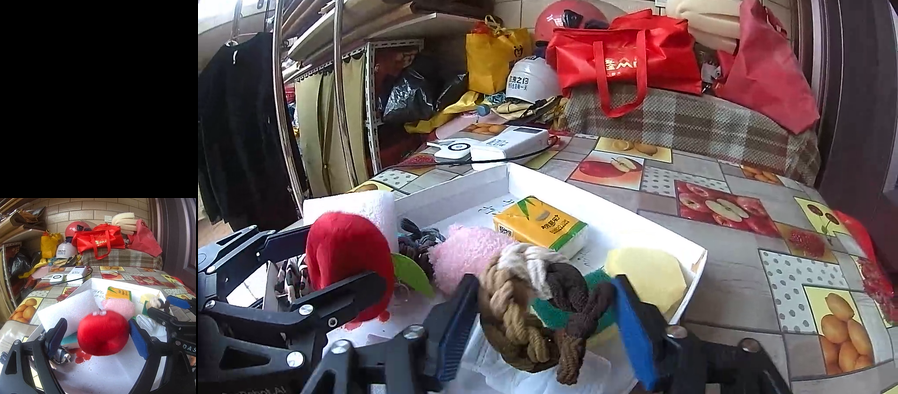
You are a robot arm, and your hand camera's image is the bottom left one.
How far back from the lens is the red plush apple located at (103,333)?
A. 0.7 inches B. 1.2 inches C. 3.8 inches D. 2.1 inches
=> C.
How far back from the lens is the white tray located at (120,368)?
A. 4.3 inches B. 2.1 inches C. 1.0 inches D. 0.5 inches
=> A.
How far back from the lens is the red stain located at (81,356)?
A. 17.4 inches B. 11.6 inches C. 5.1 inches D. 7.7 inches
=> C.
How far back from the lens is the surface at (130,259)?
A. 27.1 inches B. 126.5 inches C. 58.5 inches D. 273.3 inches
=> A.
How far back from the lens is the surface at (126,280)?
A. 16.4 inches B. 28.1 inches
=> A.
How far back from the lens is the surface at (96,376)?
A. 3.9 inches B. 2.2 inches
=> A.
